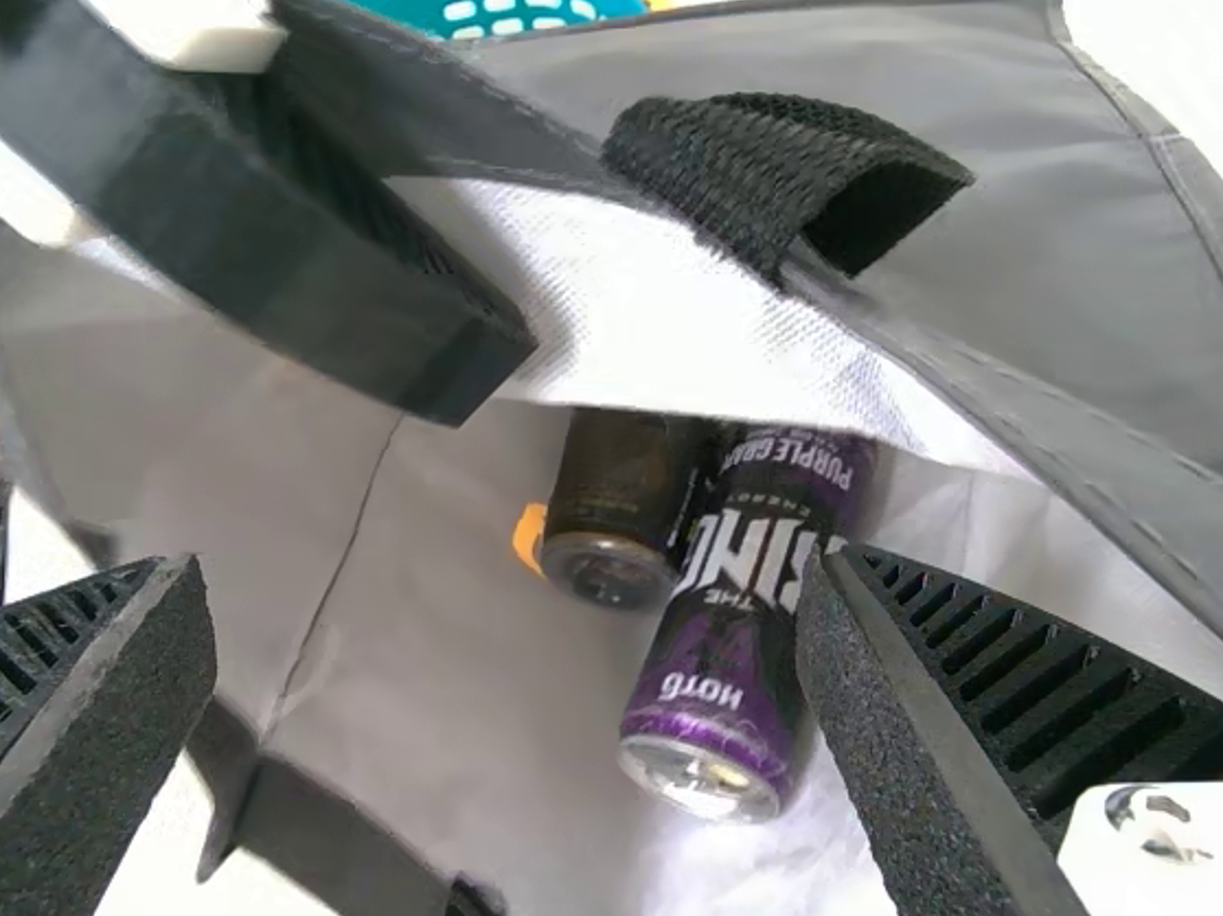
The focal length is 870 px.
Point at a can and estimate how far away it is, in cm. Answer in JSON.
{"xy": [632, 465], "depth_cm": 34.1}
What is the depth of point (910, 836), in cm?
8.0
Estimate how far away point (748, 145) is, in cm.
11.5
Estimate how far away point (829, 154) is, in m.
0.11
